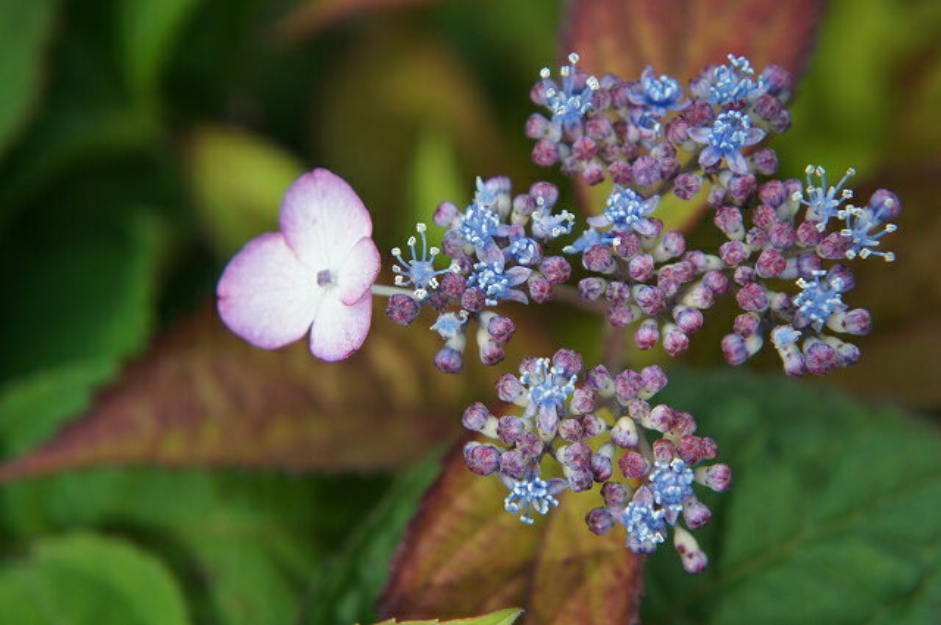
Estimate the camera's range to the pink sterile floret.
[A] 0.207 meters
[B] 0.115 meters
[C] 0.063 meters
[A] 0.207 meters
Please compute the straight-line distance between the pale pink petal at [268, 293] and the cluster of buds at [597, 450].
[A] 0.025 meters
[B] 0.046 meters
[B] 0.046 meters
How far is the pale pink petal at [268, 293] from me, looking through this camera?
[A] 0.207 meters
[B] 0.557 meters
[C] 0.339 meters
[A] 0.207 meters
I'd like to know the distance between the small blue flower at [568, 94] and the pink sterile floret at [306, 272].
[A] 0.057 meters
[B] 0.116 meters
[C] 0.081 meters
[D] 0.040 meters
[D] 0.040 meters
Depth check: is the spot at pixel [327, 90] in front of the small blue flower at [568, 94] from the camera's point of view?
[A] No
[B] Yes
[A] No
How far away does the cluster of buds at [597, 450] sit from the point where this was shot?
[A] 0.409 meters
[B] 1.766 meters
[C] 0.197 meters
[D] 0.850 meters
[C] 0.197 meters
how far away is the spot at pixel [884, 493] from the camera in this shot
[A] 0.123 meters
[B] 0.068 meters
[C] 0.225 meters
[C] 0.225 meters
